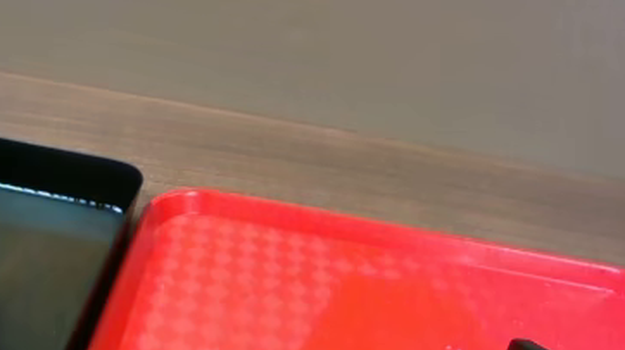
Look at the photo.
From the camera's point of view, which is nearer: pixel (334, 312) or pixel (308, 200)?
Pixel (334, 312).
how far away is pixel (391, 302) from the camera in this shot
Give it in centimeters.
39.3 centimeters.
Depth check: which is nearer the camera, pixel (496, 285) or pixel (21, 162)?
Pixel (21, 162).
